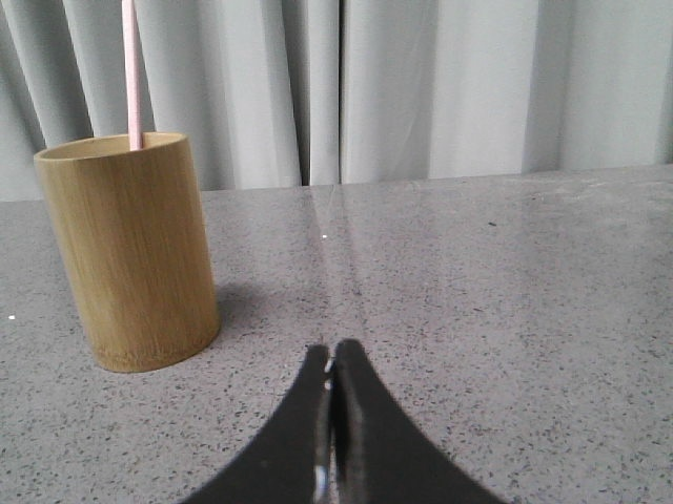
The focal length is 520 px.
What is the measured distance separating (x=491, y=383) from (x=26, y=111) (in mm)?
699

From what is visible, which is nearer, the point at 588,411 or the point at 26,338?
the point at 588,411

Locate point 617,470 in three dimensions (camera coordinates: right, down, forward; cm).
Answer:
(11.6, 9.4, 21.3)

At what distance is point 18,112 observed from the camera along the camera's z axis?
0.694 meters

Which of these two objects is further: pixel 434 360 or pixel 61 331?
pixel 61 331

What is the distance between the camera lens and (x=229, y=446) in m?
0.243

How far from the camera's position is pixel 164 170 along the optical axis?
280 millimetres

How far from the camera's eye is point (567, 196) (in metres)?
0.560

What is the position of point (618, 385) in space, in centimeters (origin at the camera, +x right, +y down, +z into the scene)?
(14.4, 7.4, 26.3)

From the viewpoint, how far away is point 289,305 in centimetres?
37.2

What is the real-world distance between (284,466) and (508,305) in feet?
1.004

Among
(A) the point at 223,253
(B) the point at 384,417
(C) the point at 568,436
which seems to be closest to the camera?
(B) the point at 384,417

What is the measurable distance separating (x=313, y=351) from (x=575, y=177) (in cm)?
60.5

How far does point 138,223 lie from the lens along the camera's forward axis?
0.905ft

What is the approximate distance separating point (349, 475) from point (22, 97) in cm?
77.4

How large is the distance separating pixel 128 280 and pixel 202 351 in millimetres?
68

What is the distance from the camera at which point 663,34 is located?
60.1 cm

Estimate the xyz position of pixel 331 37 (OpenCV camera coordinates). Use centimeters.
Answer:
(-0.2, -24.2, 62.2)

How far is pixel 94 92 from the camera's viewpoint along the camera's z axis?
67.7 centimetres

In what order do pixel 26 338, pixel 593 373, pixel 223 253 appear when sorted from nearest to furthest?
pixel 593 373, pixel 26 338, pixel 223 253

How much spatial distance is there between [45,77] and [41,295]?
0.380 metres

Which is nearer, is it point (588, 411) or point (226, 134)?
point (588, 411)

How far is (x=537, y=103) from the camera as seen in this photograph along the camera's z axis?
63.6 centimetres
